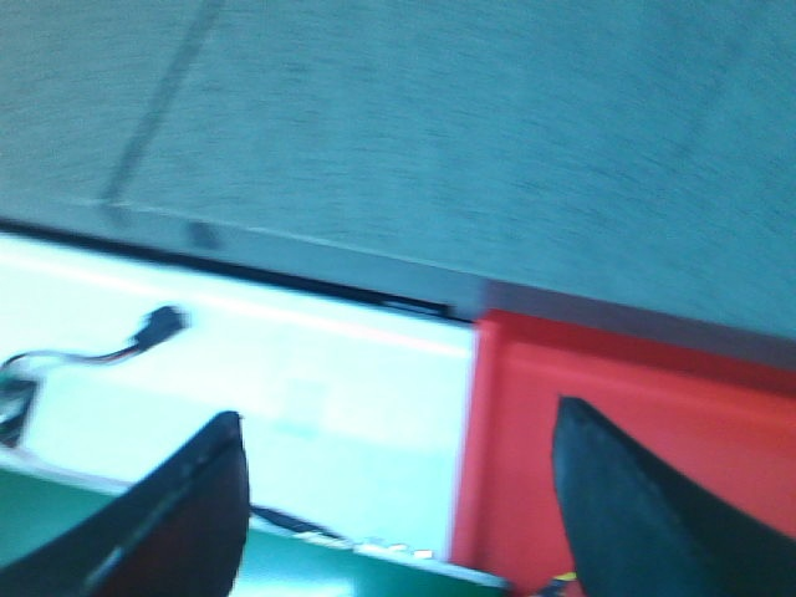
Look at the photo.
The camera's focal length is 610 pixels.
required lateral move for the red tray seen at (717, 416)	Right.
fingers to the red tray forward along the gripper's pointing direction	26.1 cm.
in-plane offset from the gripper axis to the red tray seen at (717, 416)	21.9 cm to the right, then 16.0 cm down.
